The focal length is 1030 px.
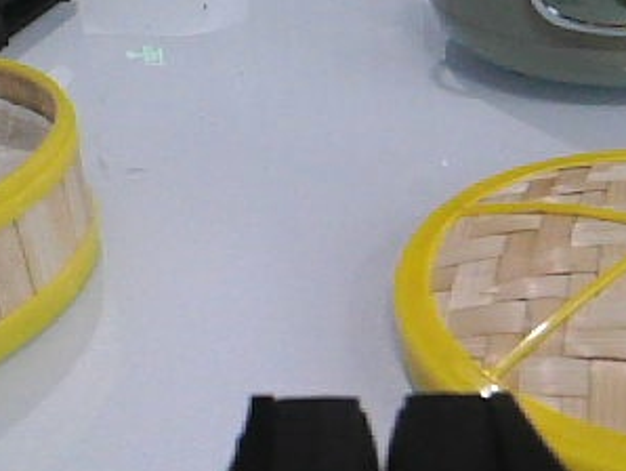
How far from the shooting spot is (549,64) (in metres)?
0.570

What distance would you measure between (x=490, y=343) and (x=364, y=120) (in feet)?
0.811

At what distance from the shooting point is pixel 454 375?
0.362 meters

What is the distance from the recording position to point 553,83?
0.614m

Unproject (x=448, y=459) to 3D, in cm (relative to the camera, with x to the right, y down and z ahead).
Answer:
(1.3, 2.2, 10.1)

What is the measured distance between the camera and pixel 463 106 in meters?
0.595

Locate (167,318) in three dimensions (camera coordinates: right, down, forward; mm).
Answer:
(-61, 34, 439)

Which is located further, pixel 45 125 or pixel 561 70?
pixel 561 70

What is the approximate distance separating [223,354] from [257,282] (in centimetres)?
5.1

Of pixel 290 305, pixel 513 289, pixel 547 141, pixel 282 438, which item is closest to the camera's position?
pixel 282 438

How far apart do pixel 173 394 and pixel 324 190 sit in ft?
0.528

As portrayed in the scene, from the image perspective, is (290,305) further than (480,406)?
Yes

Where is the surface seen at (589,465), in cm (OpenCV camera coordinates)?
(8.6, 7.1, 32.2)

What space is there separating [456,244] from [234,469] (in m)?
0.333

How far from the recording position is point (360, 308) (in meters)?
0.433

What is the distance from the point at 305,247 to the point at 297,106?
0.514ft

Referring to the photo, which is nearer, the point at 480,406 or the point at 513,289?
the point at 480,406

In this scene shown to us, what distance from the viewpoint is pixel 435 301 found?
1.308 feet

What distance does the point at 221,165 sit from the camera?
0.556 metres

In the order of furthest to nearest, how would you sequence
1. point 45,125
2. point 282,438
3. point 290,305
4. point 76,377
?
point 45,125, point 290,305, point 76,377, point 282,438

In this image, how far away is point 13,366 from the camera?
0.419 m

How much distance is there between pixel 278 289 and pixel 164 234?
77 mm

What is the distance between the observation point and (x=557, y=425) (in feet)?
1.096
